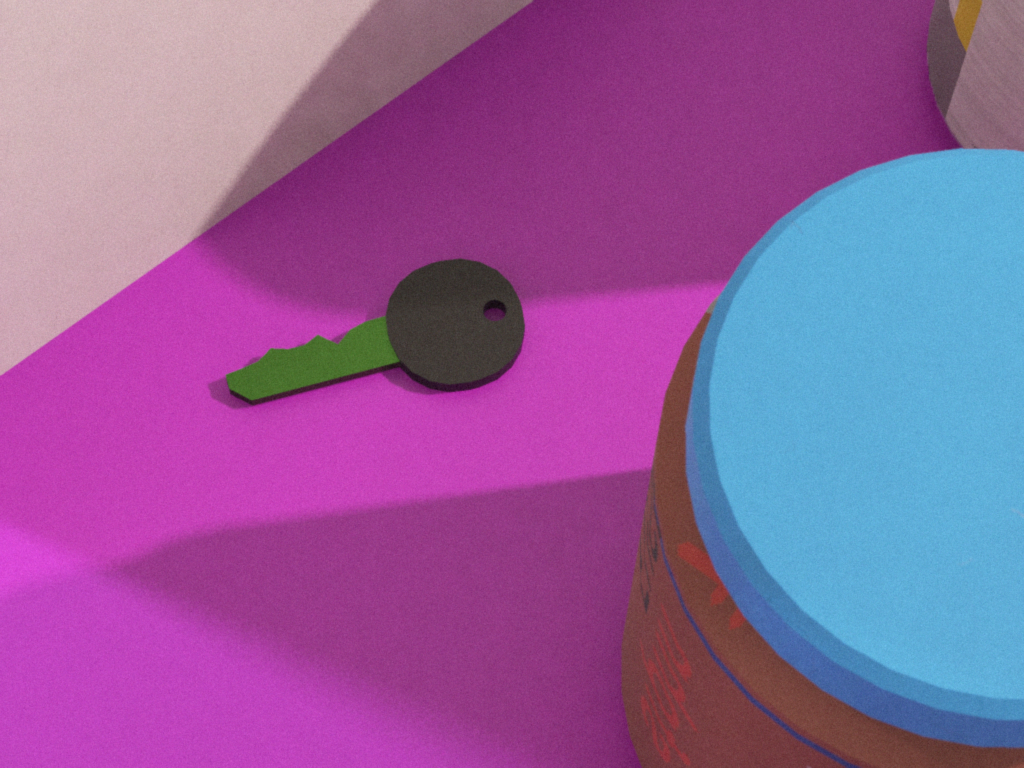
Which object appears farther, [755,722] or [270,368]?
[270,368]

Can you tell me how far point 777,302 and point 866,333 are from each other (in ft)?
0.039

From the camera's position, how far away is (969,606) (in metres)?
0.343

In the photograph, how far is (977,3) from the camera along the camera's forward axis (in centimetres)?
45.6

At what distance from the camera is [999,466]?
35.0 cm

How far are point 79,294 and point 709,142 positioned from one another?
112mm

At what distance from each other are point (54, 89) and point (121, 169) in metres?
0.034

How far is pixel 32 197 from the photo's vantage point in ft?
1.417

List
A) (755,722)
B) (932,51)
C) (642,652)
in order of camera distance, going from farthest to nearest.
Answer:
(932,51), (642,652), (755,722)

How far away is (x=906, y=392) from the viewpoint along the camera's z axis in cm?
35.4

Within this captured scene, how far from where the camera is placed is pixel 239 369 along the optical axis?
0.468 m

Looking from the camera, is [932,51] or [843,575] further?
[932,51]

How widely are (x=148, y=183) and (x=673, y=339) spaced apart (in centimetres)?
9.2

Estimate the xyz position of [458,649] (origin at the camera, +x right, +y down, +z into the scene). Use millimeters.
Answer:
(-9, 42, 452)

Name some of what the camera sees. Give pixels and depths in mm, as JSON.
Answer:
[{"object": "key", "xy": [408, 338], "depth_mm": 471}]

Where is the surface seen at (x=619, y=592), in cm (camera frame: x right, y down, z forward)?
(1.7, 3.4, 45.6)

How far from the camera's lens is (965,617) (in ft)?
1.122

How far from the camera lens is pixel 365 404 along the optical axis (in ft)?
1.539
